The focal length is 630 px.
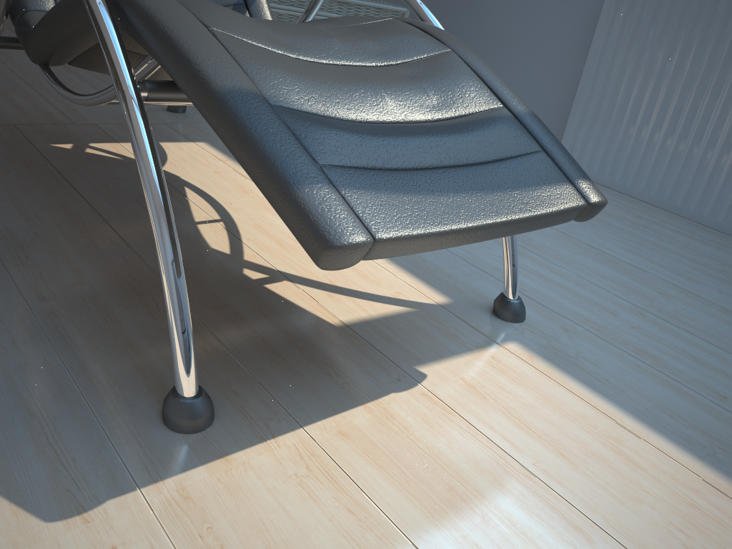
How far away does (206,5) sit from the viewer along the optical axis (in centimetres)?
101

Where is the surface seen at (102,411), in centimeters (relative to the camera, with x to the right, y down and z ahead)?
(-38, 20, 92)

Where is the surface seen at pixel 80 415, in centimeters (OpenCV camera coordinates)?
(-41, 20, 90)

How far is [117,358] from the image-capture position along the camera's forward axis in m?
1.03

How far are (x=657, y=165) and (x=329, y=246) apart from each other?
6.84 ft

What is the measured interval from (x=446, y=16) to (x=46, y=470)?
3016 millimetres

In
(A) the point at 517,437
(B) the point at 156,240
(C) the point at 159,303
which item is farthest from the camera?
(C) the point at 159,303

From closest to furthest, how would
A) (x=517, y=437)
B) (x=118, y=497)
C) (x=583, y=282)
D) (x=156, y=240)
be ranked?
1. (x=118, y=497)
2. (x=156, y=240)
3. (x=517, y=437)
4. (x=583, y=282)

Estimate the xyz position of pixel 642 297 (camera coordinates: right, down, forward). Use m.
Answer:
(0.71, 0.06, 1.63)

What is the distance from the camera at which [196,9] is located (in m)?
0.98

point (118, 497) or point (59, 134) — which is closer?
point (118, 497)

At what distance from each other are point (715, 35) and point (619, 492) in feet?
6.22

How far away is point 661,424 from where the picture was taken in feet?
3.69

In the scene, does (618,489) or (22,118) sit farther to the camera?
(22,118)

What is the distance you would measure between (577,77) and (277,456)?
240 centimetres

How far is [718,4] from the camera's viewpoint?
2.18 meters

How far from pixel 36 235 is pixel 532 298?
44.4 inches

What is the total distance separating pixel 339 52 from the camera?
3.72 ft

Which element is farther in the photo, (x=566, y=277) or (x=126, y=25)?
(x=566, y=277)

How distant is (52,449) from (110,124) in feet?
5.37

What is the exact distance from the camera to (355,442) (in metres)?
0.95

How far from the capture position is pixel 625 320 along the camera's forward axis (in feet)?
4.88

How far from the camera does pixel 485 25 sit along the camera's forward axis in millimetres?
3075
